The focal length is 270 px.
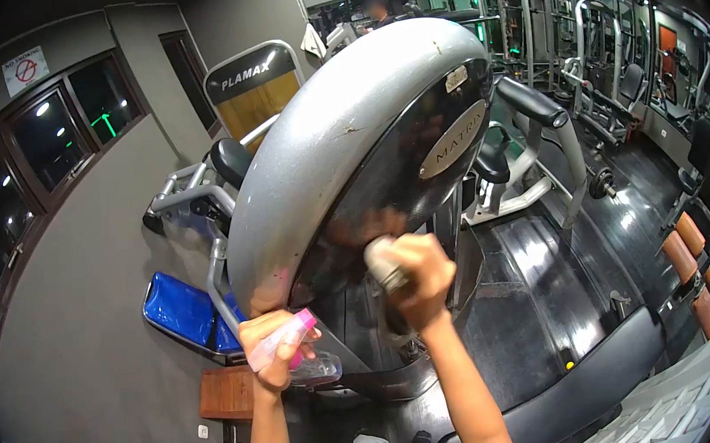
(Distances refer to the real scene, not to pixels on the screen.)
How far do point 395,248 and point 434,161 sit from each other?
0.098 meters

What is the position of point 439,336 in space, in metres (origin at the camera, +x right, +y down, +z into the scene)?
(0.111, 0.151, 0.315)

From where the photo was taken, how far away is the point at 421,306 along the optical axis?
0.286 metres

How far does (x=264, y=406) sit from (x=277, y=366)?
9.4cm

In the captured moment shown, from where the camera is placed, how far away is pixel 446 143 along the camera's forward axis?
0.266 m

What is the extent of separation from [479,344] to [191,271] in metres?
1.883

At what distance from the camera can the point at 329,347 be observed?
78.6 cm

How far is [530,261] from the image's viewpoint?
1462 millimetres

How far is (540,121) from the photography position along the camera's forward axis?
3.494ft

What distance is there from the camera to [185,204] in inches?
45.92

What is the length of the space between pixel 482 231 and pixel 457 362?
1635 millimetres

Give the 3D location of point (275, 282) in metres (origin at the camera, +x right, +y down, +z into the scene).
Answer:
(-0.082, 0.063, 0.263)

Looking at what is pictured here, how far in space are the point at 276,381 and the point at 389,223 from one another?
20.9cm

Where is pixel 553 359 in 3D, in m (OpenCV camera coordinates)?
(1.092, 0.748, 1.009)

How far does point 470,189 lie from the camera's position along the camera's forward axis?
806mm

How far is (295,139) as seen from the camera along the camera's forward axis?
0.189 meters

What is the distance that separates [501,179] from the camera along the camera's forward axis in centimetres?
130.8
